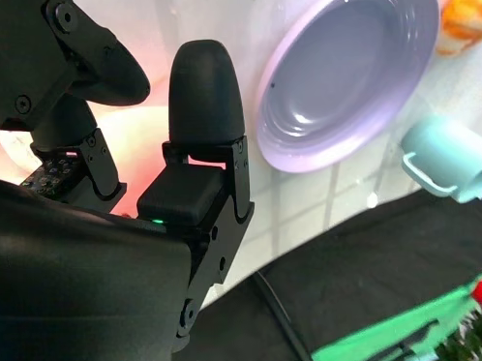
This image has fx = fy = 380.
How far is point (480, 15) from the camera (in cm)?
34.0
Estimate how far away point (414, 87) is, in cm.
37.4
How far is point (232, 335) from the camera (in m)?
0.717
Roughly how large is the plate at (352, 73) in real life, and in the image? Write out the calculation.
Actual size: about 18.6 cm
Edges: (257, 139), (439, 3)
Size in pixels = sqrt((439 - 257)^2 + (139 - 3)^2) = 227 px
